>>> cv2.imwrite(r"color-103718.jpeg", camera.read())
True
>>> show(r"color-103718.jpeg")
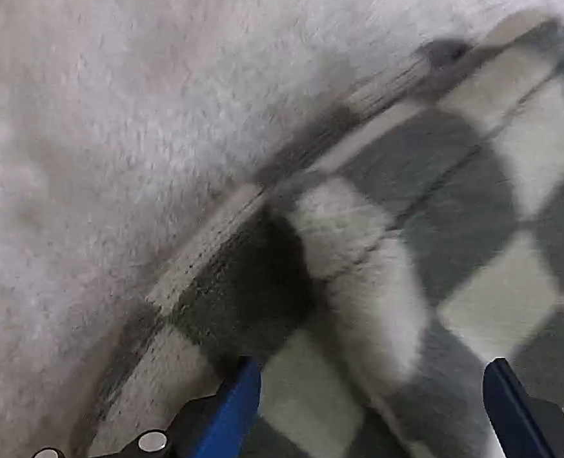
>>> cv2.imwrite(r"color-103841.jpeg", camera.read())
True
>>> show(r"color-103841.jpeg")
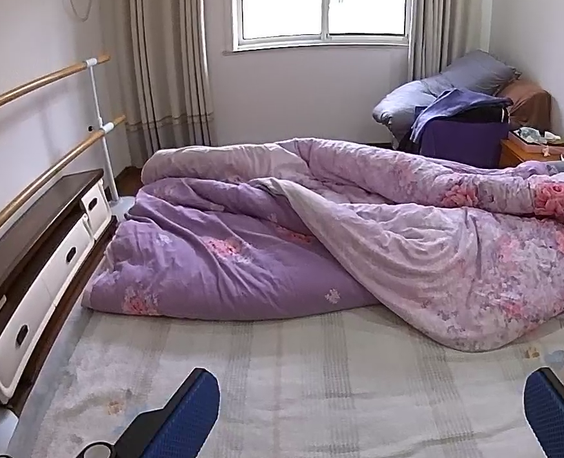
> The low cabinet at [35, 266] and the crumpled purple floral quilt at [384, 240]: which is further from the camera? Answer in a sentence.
The low cabinet, it's more distant.
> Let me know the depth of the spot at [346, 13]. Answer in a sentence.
I'd say 115.7 inches.
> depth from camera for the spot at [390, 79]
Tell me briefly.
119.9 inches or so.
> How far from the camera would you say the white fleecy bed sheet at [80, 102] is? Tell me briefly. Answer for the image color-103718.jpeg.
Approximately 5.9 inches.
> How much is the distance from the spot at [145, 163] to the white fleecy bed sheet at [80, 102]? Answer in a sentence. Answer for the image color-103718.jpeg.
They're about 1.8 inches apart.
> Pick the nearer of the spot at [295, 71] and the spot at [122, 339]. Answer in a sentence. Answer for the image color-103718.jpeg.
The spot at [122, 339] sits closer.
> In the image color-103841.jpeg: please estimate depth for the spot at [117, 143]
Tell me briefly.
Close to 125.6 inches.
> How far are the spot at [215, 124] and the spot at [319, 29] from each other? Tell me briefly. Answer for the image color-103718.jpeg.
Around 2.9 inches, point to point.
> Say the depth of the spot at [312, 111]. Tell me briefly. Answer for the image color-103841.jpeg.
About 125.6 inches.
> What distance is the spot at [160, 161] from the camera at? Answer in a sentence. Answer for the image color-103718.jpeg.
It's about 6.0 inches away.
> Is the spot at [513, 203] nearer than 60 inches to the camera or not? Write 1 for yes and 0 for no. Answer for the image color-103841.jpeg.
1
